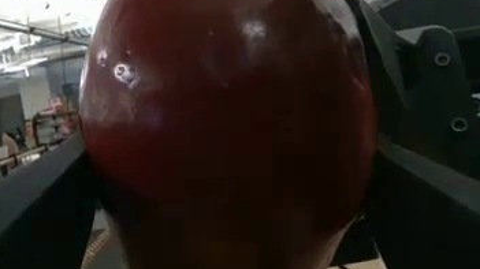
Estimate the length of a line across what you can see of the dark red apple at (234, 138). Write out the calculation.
Physical size ≈ 5.9 cm
Edges: (89, 153), (374, 124)
Size in the image = √((374 - 89)² + (153 - 124)²) = 286 px
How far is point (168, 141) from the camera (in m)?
0.082
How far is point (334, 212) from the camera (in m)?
0.085
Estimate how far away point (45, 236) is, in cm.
7.4
